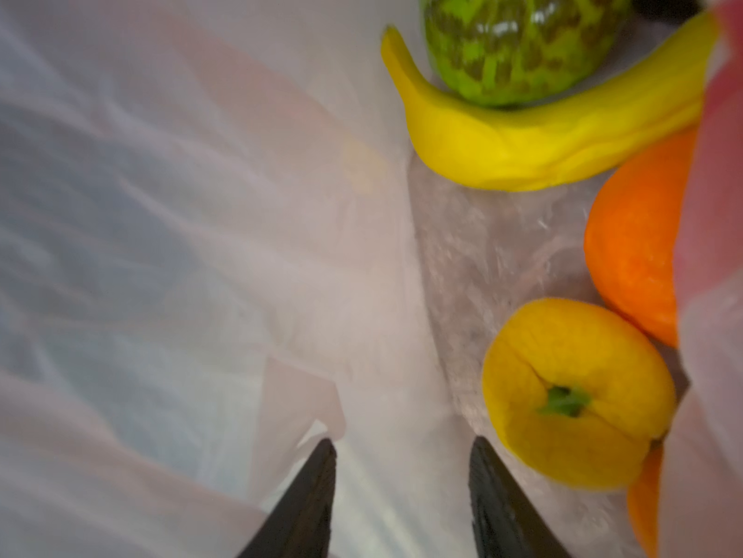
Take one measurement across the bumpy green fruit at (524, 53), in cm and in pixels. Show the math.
Physical size ≈ 6.9 cm
Edge pixels: (429, 53), (607, 53)
Size in pixels = 607 − 429 = 178 px
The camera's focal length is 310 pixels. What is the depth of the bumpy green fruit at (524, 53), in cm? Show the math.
Depth = focal length × physical size / size in pixels = 310 × 6.9 / 178 = 12.0 cm
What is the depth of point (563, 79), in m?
0.12
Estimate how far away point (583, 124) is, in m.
0.12
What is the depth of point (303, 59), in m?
0.21
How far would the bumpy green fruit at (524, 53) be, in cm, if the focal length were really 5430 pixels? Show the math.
Depth = focal length × physical size / size in pixels = 5430 × 6.9 / 178 = 210.5 cm
